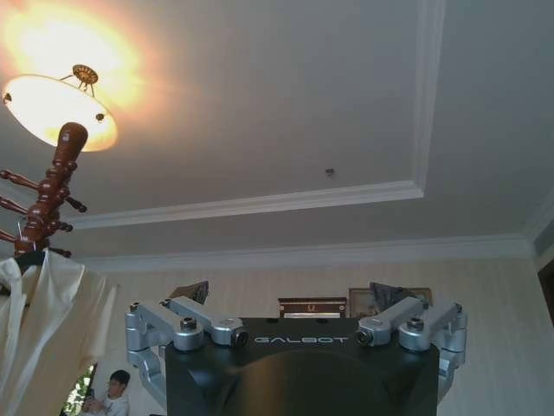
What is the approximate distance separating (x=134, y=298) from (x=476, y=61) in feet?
14.47

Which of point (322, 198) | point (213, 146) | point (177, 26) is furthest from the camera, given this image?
point (322, 198)

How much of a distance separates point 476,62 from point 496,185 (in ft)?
4.29

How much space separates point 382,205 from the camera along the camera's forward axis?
3.04 metres

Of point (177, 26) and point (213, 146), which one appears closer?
point (177, 26)

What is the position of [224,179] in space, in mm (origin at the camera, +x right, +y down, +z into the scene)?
(-436, -273, 3071)

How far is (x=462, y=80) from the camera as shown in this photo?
5.910ft

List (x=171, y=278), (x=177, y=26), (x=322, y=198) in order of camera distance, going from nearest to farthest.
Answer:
(x=177, y=26)
(x=322, y=198)
(x=171, y=278)

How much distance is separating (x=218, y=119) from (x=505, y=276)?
3.05 m

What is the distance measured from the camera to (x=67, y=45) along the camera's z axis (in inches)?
75.90

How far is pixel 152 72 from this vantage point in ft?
6.73

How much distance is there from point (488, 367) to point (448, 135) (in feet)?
7.11

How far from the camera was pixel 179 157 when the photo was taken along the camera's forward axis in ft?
9.19

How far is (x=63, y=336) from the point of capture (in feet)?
2.69

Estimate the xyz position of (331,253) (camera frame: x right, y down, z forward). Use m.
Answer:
(0.673, 0.503, 3.929)

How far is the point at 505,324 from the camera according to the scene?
120.60 inches

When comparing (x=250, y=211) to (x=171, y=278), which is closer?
(x=250, y=211)

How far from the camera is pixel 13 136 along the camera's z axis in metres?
2.73

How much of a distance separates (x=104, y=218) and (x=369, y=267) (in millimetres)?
3063

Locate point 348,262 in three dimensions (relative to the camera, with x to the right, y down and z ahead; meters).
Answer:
(0.849, 0.586, 3.815)

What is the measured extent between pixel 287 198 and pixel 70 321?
2499mm

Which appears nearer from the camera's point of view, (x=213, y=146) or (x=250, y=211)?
(x=213, y=146)

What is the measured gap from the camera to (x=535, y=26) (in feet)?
5.00
